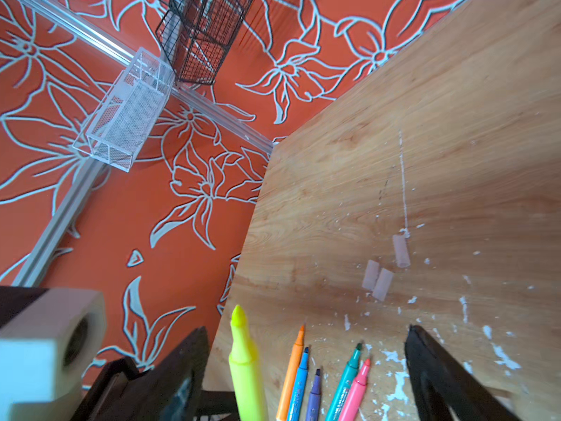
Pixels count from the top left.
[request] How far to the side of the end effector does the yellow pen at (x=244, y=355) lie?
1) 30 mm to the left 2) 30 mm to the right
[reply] 1)
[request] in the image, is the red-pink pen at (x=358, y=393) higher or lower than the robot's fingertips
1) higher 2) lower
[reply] 2)
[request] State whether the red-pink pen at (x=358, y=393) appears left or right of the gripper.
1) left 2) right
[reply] 2)
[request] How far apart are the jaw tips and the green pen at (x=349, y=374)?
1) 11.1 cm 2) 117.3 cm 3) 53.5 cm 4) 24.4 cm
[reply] 4)
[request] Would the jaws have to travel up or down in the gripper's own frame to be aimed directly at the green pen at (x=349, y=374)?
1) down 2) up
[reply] 1)
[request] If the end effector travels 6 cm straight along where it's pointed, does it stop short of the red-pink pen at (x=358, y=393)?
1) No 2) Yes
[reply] 2)
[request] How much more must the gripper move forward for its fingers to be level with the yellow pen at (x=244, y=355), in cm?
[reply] 1.1 cm
